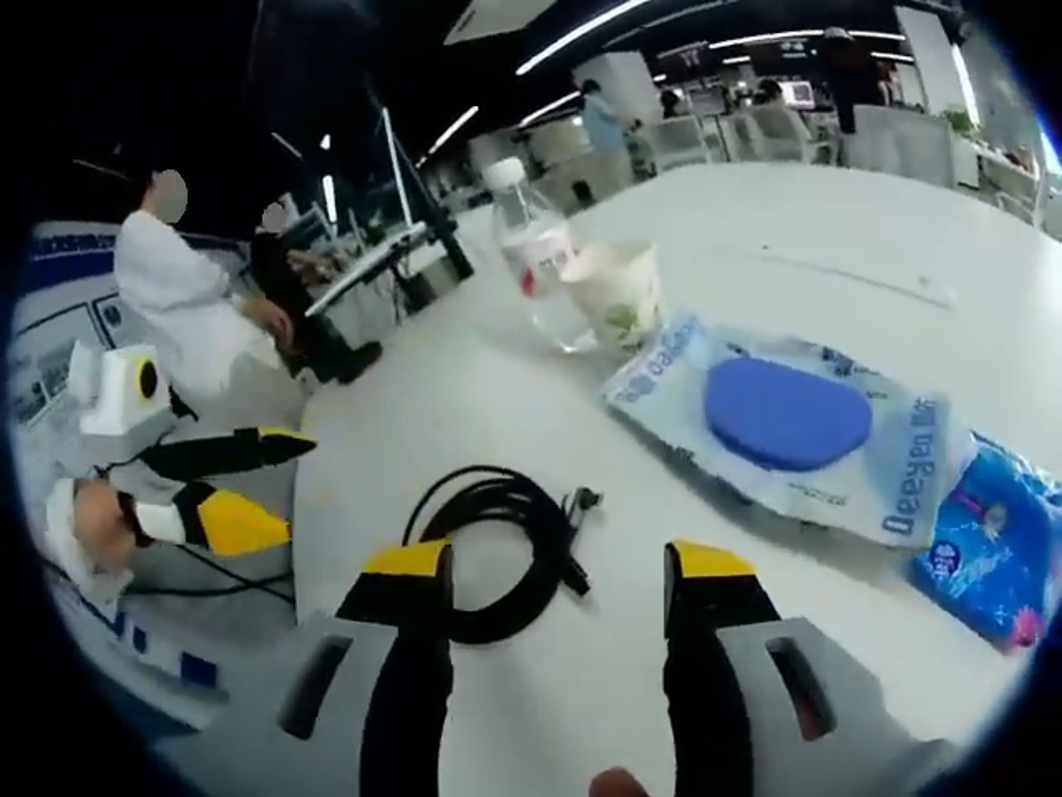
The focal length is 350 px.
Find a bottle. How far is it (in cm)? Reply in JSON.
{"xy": [533, 233], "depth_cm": 24.9}
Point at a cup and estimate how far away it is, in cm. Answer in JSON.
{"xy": [614, 278], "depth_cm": 22.2}
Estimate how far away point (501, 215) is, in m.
0.26
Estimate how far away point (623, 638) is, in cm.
12.8
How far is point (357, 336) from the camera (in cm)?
176.0
